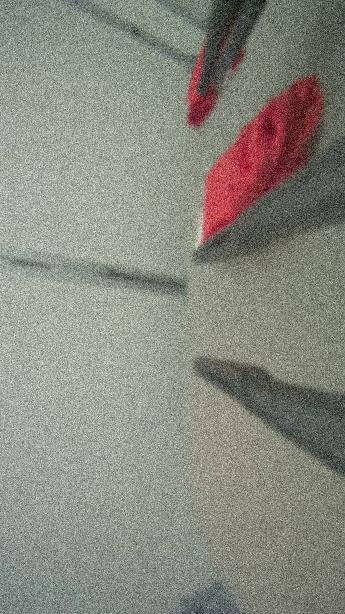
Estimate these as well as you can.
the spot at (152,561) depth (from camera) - 0.640 meters
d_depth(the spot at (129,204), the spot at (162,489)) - 0.109 meters
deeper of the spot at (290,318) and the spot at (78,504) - the spot at (78,504)
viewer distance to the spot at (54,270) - 0.669 meters
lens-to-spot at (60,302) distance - 0.658 meters
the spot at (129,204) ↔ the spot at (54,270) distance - 0.336 meters
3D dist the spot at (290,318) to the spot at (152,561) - 0.854 meters
